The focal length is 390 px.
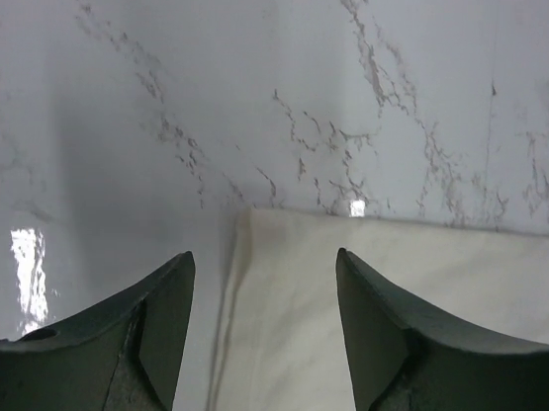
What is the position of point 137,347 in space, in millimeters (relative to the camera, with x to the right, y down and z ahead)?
(-30, 31, 84)

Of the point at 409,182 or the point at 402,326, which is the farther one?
the point at 409,182

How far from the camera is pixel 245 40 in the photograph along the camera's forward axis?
15.8 centimetres

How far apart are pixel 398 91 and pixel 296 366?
0.143 m

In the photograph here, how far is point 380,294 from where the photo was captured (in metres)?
0.099

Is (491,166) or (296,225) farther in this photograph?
(491,166)

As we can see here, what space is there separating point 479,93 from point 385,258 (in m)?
0.103

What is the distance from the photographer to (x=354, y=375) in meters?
0.119

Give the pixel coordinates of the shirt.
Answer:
(440, 268)

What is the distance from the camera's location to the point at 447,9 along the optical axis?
19.5 cm

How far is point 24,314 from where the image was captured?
13.9 cm

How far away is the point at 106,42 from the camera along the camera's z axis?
0.138m

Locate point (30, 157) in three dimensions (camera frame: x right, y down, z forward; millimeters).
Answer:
(-86, -17, 134)

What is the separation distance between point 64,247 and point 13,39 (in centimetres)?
7.3

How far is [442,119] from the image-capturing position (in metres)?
0.203

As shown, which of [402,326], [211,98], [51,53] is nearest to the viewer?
[402,326]

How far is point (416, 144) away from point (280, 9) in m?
0.094

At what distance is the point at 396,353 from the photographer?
0.264 feet
